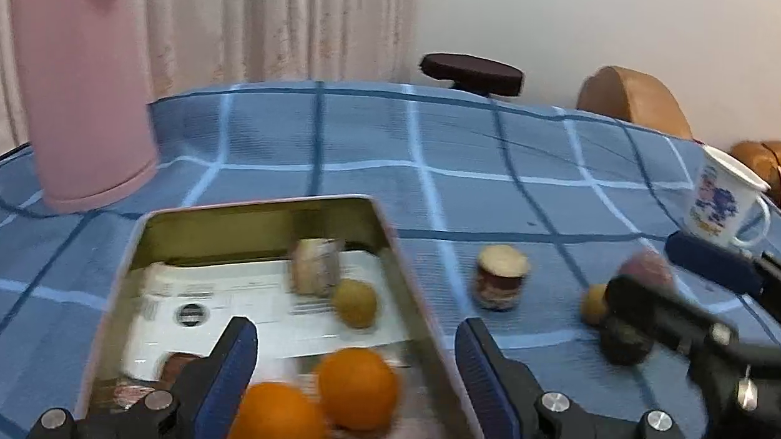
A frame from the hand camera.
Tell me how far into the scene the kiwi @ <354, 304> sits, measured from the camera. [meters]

The camera is 0.20 m from the kiwi @ <354, 304>.

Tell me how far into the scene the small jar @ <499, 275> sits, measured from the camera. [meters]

The camera is 0.21 m from the small jar @ <499, 275>.

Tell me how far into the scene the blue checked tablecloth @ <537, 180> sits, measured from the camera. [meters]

The camera is 0.37 m from the blue checked tablecloth @ <537, 180>.

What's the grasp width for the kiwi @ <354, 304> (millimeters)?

26 mm wide.

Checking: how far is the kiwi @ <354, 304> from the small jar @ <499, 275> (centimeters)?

It's about 9 cm.

